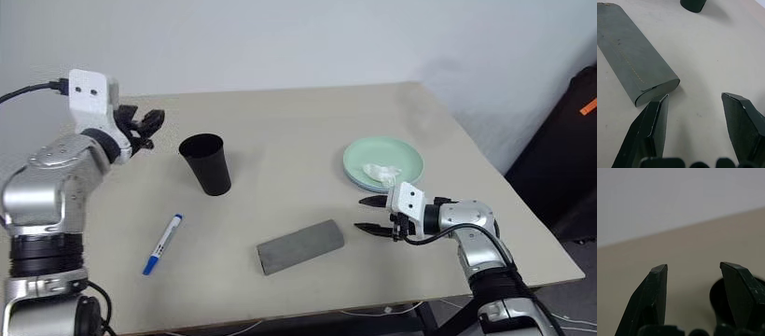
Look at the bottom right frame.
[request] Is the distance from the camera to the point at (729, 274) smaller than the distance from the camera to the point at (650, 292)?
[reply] No.
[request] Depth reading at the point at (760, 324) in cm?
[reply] 6.4
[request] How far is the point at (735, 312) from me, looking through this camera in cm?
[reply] 7.7
